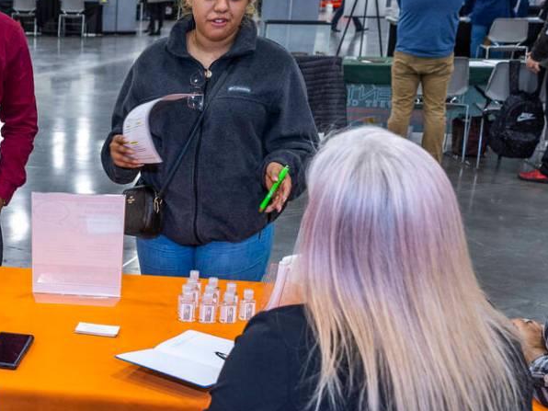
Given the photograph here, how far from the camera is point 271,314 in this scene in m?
1.11

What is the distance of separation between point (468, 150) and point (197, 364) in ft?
19.1

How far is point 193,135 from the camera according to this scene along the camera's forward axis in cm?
222

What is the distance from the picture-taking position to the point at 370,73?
694 cm

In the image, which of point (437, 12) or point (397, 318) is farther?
point (437, 12)

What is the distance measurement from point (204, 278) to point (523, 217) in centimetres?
371

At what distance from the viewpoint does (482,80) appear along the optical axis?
6.97 metres

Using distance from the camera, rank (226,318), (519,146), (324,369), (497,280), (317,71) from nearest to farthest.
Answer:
(324,369), (226,318), (497,280), (317,71), (519,146)

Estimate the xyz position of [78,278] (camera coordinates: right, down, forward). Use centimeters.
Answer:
(-49, 18, 199)

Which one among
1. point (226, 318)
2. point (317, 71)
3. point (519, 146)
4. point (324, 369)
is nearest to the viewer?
point (324, 369)

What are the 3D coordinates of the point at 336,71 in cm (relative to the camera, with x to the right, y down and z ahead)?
(40, -86, 533)

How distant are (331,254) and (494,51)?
27.6ft

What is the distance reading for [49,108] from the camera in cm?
811

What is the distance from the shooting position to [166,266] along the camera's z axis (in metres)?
2.34

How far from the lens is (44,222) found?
76.2 inches

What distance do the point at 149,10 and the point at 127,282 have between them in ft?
47.1

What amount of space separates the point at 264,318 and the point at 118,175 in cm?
133

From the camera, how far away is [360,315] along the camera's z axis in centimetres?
106

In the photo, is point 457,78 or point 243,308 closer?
point 243,308

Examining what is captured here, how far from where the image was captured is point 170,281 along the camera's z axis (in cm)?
218

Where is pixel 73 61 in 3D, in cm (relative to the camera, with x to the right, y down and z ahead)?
(-294, -212, 1168)

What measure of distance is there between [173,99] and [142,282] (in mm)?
495

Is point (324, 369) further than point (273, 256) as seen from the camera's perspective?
No
